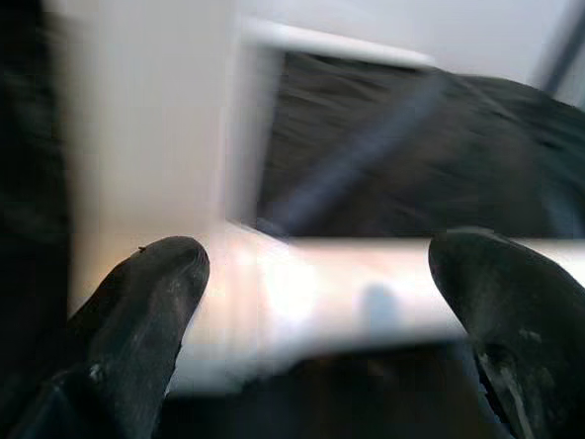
**Question:** camera to the surface at <285, 350> distance pls
(in cm)
**Answer:** Maybe 12.7 cm.

**Question:** Can you measure the surface at <97, 434> to the surface at <490, 340> in cm?
**Answer:** It's about 6.9 cm.

**Question:** Could you estimate how far the surface at <190, 272> is from the camera in cm?
**Answer:** The camera is 8.8 cm from the surface at <190, 272>.

**Question:** Can you tell how far the surface at <97, 434> is from the camera in cm?
**Answer:** About 6.0 cm.

**Question:** Guess how far the surface at <107, 410> is from the lens. (in cm)
**Answer:** Somewhere near 6.0 cm.

**Question:** How far from the camera would you say the surface at <490, 340> is in cm?
**Answer:** Roughly 7.6 cm from the viewpoint.

**Question:** how about the surface at <568, 305>, is it farther than 4 cm from the camera
**Answer:** yes

